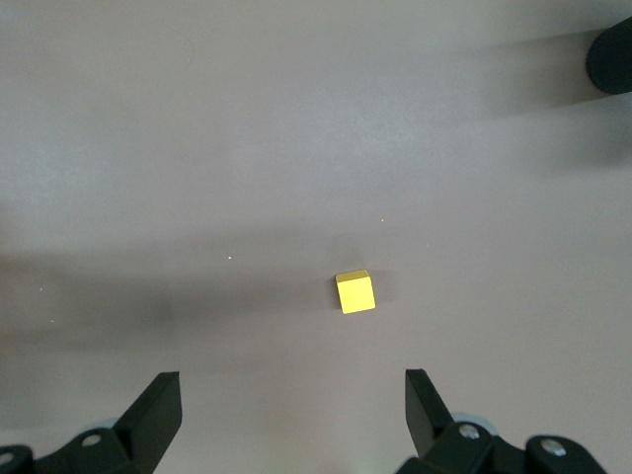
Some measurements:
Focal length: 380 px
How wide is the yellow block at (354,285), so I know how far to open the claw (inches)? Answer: About 2 inches, judging by the image.
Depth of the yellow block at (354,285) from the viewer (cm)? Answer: Close to 56 centimeters.
